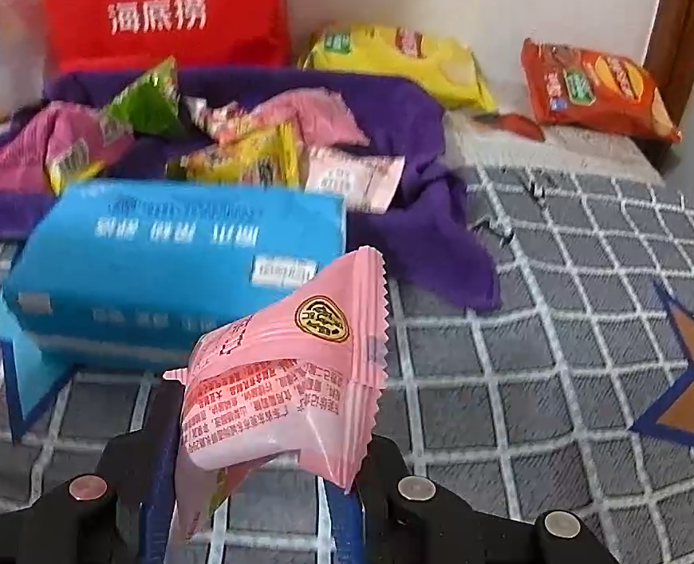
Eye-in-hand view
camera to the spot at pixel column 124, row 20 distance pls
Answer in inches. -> 14.4
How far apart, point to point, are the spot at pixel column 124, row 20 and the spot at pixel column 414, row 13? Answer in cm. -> 30.3
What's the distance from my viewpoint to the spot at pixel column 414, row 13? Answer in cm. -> 47.8
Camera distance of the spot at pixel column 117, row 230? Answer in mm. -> 208
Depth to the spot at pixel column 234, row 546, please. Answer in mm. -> 171
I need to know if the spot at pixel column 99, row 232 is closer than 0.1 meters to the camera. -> Nope.
